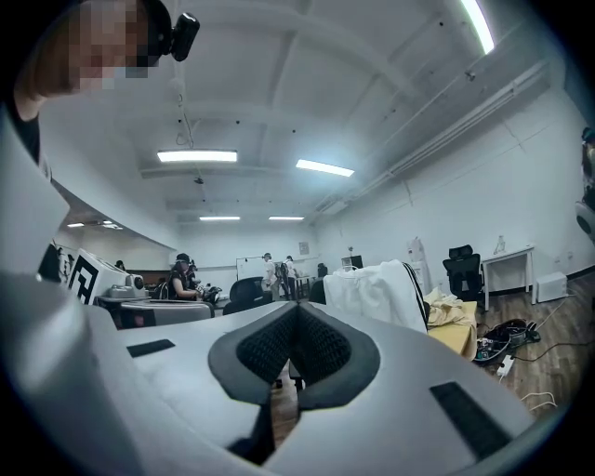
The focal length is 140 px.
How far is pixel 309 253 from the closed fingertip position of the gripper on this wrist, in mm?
5862

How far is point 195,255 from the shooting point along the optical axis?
4.630 meters

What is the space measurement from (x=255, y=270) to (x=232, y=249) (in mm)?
1174

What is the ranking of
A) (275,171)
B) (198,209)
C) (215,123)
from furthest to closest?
(198,209), (275,171), (215,123)

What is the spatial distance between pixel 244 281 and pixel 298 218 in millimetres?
4483

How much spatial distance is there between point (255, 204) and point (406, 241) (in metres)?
4.643

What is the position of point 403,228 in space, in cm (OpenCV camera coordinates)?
(241.2, -17.3, 280.5)

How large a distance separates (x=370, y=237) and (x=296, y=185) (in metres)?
2.633

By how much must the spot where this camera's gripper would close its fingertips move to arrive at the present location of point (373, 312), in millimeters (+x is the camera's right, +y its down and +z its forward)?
(180, 126, 173)

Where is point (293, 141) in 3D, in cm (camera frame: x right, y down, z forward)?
(-11.4, -204.5, 271.9)

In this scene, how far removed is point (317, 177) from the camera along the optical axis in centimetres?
374.3

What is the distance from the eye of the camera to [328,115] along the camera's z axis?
217.6 cm

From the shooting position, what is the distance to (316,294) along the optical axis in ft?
1.489

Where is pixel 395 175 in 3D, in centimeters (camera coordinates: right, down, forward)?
(212.6, -132.7, 258.0)

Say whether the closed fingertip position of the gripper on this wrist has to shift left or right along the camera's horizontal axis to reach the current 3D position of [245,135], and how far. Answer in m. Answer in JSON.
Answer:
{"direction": "left", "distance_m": 1.049}

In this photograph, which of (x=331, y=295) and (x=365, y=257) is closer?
(x=331, y=295)

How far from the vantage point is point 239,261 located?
5126mm

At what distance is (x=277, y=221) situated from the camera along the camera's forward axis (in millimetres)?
5842

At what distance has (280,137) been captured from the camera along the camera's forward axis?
2.558 meters

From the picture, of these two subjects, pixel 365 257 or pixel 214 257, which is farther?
pixel 214 257

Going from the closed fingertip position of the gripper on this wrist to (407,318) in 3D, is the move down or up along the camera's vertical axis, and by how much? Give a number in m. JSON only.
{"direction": "down", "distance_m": 0.140}

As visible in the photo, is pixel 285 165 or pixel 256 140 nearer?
pixel 256 140

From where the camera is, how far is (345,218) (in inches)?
182.63

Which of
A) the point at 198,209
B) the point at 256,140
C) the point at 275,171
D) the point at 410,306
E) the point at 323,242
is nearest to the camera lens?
the point at 410,306

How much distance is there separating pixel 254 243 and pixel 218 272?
177.6cm

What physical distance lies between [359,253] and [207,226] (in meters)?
5.601

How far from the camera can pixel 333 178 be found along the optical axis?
3869mm
